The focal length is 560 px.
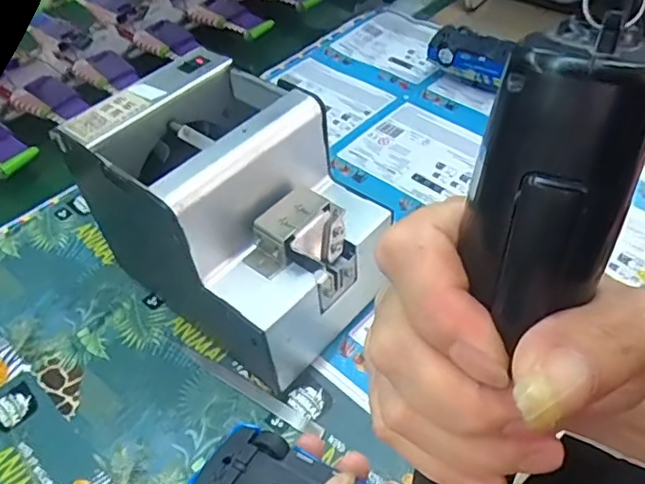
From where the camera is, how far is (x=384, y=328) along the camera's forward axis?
16.7 centimetres

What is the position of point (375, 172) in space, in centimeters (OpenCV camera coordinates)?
(5.0, -6.5, 52.5)

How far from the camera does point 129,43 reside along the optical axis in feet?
2.30

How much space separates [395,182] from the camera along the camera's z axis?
51.1 cm

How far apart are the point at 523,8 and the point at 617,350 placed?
2.228ft

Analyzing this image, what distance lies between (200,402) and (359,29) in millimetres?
516

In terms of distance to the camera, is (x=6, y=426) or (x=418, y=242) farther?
(x=6, y=426)

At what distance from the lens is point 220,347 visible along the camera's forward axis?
0.40 meters

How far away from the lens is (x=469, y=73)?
0.59m

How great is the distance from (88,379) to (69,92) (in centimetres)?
35.6

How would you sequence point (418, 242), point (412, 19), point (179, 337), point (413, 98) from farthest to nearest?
point (412, 19)
point (413, 98)
point (179, 337)
point (418, 242)

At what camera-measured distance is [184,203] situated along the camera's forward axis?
0.30 metres

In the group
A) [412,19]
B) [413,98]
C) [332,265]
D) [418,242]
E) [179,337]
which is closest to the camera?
[418,242]

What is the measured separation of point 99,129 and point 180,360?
0.549ft

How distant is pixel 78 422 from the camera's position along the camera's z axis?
376 millimetres

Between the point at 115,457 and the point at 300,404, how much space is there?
12.1 centimetres

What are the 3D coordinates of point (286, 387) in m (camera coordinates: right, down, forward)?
(-0.025, 0.099, 0.385)

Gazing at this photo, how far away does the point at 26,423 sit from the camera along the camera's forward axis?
1.241 feet

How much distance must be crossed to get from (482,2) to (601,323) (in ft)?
2.35

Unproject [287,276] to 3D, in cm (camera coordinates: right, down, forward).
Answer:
(-2.2, 2.2, 35.5)

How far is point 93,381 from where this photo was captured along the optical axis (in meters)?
0.40

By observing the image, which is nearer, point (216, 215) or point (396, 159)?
point (216, 215)

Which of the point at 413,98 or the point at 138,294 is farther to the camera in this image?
the point at 413,98
